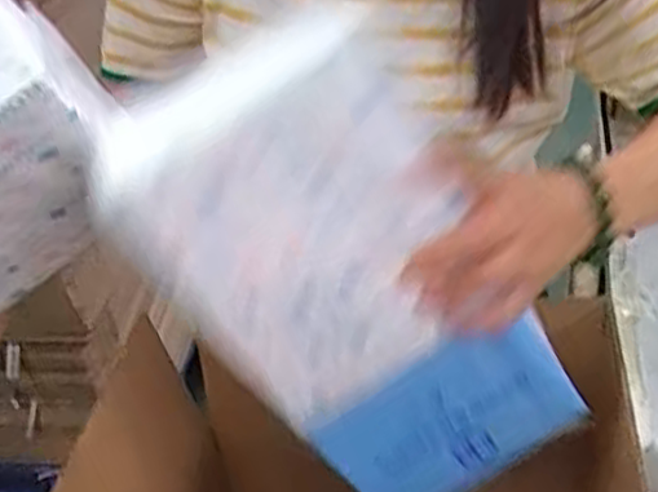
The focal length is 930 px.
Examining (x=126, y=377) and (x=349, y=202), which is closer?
(x=349, y=202)

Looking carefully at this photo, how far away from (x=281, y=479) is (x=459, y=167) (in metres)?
0.535

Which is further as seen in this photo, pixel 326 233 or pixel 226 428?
pixel 226 428

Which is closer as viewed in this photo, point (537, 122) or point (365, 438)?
point (365, 438)

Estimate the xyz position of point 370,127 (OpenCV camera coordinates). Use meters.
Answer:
(0.021, -0.061, 0.478)

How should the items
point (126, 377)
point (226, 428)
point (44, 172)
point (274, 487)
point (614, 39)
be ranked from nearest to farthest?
point (44, 172) → point (614, 39) → point (126, 377) → point (226, 428) → point (274, 487)

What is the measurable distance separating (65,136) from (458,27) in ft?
0.902

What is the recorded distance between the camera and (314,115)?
0.462 meters

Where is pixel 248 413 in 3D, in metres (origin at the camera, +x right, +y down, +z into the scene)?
(-0.073, 0.154, 0.853)

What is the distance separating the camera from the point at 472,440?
0.604m

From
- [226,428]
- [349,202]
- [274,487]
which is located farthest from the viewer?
[274,487]

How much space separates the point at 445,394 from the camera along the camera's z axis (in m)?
0.576

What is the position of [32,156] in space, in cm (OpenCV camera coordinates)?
(-16.9, -5.1, 53.7)

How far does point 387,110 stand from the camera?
0.481 meters

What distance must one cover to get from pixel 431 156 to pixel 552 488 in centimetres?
45.3

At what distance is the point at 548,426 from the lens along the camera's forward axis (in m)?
0.614

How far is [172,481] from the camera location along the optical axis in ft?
2.960

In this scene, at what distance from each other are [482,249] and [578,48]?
0.802ft

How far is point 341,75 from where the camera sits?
0.456 metres

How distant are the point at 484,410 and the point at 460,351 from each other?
0.192ft

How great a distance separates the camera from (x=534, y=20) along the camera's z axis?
0.676 m

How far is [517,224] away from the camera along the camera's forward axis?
0.518 meters

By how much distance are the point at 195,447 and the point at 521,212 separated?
18.61 inches
